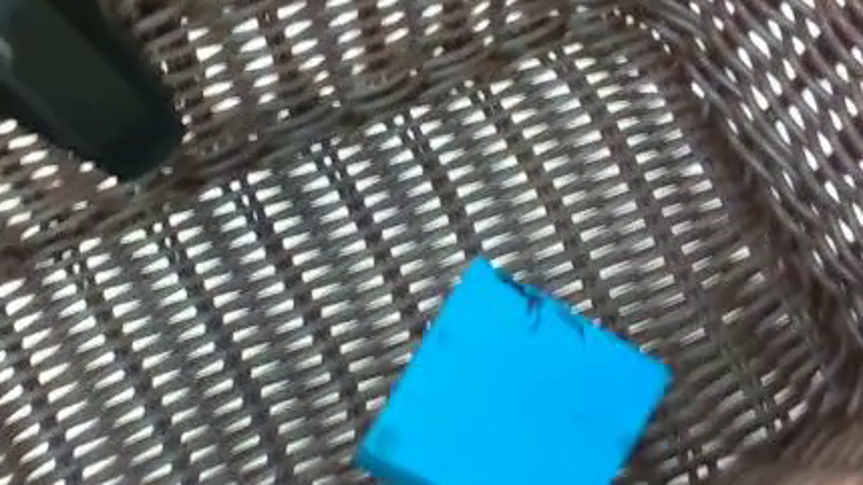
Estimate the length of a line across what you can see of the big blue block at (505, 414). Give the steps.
Physical span: about 5.2 cm
Endpoints: (412, 359), (613, 477)
Apparent span = sqrt((613 - 412)^2 + (477 - 359)^2) = 233 px
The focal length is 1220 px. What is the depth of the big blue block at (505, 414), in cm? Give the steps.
Distance from the camera = focal length * physical span / apparent span = 1220 * 5.2 / 233 = 27.2 cm
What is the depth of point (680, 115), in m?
0.394
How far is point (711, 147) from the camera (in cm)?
39.0
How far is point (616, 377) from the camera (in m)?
0.275
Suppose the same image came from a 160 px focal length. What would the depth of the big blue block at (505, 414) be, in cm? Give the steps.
Distance from the camera = focal length * physical span / apparent span = 160 * 5.2 / 233 = 3.6 cm
